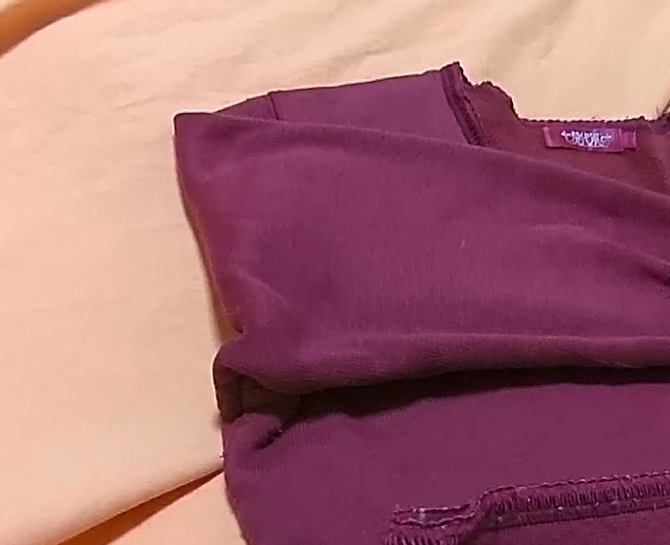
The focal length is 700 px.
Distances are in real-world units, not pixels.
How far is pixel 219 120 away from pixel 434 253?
0.117m

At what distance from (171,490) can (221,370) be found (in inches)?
1.56

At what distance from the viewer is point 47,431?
0.206 m

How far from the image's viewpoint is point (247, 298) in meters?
0.230

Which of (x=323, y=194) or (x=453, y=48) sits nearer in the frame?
(x=323, y=194)

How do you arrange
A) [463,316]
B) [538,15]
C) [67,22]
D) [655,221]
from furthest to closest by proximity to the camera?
[538,15], [67,22], [655,221], [463,316]

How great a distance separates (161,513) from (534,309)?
14.2cm

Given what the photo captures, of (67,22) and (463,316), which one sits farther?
(67,22)

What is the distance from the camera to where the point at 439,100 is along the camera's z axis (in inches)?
13.63

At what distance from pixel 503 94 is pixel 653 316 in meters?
0.160

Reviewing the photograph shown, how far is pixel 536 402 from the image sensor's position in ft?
0.736

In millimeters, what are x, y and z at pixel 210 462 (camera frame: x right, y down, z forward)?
(-38, 56, 209)

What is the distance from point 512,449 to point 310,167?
0.140 m

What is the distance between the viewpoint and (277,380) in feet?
0.690

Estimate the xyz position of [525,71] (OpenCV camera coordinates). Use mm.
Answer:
(109, -123, 404)

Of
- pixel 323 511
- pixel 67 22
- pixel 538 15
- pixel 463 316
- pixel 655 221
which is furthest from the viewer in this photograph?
pixel 538 15

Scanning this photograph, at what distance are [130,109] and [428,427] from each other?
8.37 inches

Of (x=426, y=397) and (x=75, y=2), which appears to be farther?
(x=75, y=2)

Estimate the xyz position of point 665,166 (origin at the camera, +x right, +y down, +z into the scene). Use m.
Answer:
(0.178, -0.064, 0.360)

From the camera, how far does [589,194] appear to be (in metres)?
0.292

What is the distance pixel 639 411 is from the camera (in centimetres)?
22.5

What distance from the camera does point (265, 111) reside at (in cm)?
32.6

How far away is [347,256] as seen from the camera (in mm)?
254
